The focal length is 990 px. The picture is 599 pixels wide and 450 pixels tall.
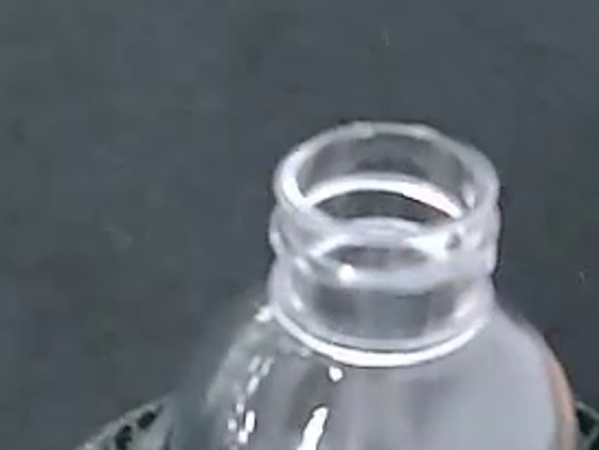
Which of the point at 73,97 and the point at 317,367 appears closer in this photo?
the point at 317,367

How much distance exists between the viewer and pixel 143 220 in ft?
0.94

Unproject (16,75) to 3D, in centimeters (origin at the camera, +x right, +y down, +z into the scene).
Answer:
(-8.9, -4.7, 32.0)

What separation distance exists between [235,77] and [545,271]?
0.11 m

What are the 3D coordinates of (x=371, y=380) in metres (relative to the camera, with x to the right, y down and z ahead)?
(0.008, 0.017, 0.108)

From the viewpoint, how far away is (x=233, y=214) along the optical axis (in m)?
0.29

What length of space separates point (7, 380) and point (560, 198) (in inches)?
6.52

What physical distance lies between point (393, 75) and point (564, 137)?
5.6cm

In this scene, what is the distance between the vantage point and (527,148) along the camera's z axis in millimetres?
305

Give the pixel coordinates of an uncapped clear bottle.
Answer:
(382, 235)

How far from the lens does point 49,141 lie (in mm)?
305

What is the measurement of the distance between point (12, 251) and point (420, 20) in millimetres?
148

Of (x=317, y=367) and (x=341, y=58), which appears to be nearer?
(x=317, y=367)

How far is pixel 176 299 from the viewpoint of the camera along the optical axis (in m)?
0.27

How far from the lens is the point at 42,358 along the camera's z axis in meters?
0.26

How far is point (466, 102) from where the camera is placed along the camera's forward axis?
310 mm

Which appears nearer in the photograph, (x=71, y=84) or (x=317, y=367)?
(x=317, y=367)

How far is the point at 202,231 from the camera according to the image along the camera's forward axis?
0.933 feet
